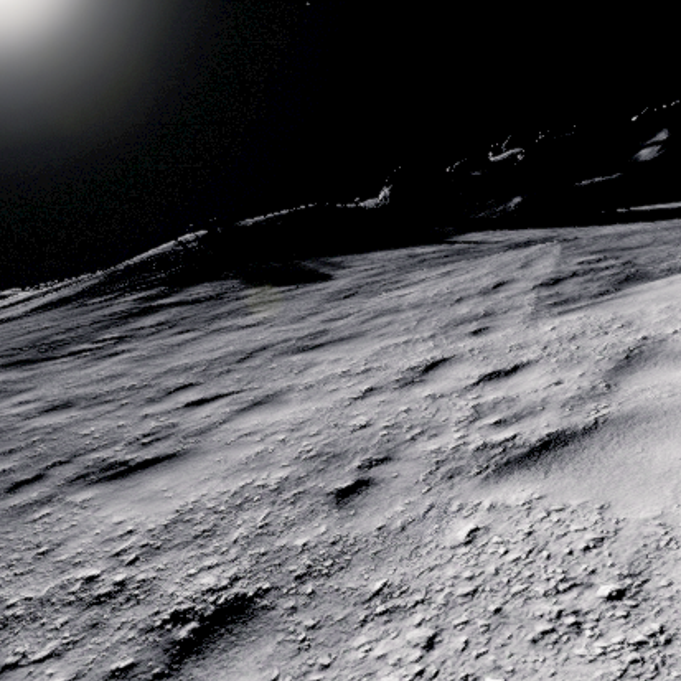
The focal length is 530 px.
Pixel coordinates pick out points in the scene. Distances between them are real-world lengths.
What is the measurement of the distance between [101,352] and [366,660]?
463 inches

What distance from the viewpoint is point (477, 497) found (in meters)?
3.15

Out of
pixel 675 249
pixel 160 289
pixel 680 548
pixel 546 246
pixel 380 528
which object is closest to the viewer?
pixel 680 548

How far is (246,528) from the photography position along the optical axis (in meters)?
3.60

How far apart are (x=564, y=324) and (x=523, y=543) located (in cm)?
432

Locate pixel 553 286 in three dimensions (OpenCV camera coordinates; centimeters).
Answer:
(340, -83, 860)

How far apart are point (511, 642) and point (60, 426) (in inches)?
284

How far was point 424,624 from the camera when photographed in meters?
2.29

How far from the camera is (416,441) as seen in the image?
424cm

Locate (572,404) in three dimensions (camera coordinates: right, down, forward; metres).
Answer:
(1.78, 0.51, 4.03)

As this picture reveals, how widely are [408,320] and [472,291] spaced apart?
164cm

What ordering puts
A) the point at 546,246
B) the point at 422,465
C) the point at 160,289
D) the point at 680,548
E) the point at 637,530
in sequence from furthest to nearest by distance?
the point at 160,289
the point at 546,246
the point at 422,465
the point at 637,530
the point at 680,548

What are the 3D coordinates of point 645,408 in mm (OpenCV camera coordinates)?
(2001, 456, 3447)

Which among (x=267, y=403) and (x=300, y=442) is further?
(x=267, y=403)

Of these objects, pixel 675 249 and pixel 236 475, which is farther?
pixel 675 249

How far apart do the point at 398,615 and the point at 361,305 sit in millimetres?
9295

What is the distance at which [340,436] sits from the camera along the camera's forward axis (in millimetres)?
4784

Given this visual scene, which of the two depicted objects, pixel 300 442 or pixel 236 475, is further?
pixel 300 442

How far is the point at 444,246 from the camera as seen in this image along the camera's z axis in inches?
707

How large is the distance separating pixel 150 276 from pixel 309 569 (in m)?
21.7

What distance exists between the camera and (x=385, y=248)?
20.4 m

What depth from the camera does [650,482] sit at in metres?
2.66

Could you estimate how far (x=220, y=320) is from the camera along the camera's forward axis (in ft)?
43.2
